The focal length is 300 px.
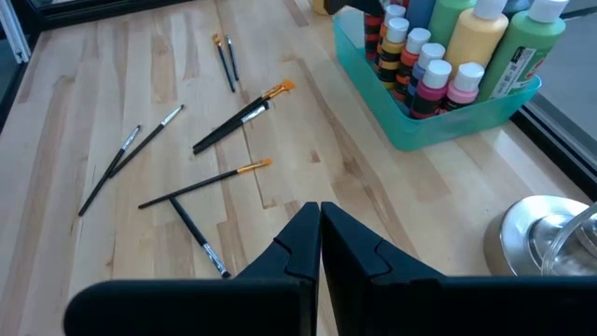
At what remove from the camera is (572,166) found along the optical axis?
354mm

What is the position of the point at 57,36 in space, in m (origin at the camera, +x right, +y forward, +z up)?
(-0.496, 0.622, 0.271)

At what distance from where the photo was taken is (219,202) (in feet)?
1.205

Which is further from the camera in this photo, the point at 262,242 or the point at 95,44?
the point at 95,44

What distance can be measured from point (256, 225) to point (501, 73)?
330mm

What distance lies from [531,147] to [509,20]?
164 mm

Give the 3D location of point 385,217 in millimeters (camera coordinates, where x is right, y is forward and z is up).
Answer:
(102, 341, -57)

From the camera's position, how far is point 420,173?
1.227 feet

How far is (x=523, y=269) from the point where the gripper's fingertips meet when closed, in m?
0.262

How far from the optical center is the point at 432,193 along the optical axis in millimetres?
356

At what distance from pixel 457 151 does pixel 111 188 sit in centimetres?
45.1

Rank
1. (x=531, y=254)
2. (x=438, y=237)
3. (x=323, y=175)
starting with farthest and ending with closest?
(x=323, y=175)
(x=438, y=237)
(x=531, y=254)

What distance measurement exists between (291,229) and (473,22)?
34.9cm

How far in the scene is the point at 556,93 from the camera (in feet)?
5.270

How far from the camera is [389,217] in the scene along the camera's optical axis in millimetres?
342

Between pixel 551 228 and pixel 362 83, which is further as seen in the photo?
pixel 362 83

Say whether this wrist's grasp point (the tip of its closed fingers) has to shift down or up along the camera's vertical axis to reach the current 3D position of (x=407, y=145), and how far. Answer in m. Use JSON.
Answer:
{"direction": "up", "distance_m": 0.046}

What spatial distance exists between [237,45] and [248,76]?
0.317ft

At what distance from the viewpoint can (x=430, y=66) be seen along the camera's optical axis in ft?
1.115

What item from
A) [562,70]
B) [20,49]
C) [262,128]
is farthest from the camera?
[562,70]

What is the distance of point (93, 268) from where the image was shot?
328mm

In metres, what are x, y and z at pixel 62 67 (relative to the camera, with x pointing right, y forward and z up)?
(-0.432, 0.555, 0.184)

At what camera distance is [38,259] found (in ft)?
1.110

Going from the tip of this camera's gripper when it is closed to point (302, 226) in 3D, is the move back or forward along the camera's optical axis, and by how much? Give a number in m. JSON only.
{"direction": "back", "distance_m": 0.026}

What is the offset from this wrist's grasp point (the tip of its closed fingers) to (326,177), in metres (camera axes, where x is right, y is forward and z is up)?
(0.028, 0.269, 0.005)

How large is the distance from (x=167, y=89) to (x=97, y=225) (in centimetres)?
24.4
